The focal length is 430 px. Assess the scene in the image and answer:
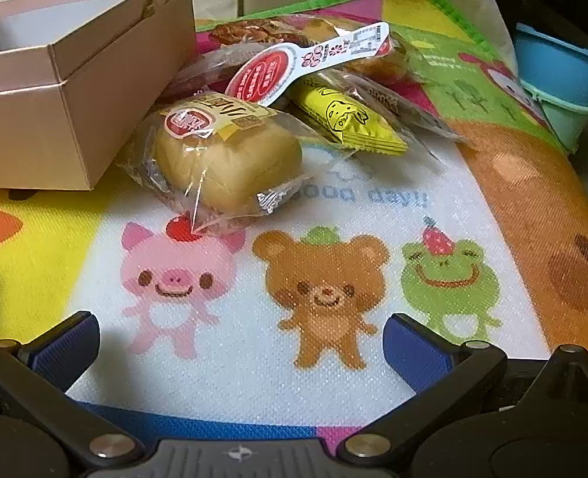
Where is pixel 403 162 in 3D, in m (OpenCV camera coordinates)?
(0.061, -0.042, 0.234)

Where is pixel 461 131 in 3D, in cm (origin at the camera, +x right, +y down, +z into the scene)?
(11.1, -6.8, 26.4)

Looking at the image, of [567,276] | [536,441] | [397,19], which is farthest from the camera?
[397,19]

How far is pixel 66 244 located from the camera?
0.173m

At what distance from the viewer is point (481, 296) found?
0.563 feet

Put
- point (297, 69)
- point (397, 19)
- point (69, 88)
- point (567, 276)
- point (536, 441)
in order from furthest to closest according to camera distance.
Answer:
point (397, 19) > point (297, 69) > point (567, 276) > point (69, 88) > point (536, 441)

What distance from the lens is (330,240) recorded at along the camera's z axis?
189 mm

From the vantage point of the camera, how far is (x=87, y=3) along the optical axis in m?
0.271

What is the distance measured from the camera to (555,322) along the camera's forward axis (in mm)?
162

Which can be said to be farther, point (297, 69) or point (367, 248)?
point (297, 69)

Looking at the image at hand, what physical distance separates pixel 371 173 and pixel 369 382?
4.58 inches

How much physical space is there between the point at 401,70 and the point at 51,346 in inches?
11.23

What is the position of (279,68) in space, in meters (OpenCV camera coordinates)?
(-0.007, -0.100, 0.241)

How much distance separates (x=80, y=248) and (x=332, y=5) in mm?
358

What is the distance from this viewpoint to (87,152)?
0.532 ft

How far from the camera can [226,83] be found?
10.73 inches

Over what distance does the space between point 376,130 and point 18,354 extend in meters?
0.174

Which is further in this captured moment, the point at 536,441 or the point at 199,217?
the point at 199,217

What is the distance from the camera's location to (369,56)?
0.670ft

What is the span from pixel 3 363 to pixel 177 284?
9.6cm

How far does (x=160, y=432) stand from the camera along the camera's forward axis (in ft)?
0.406
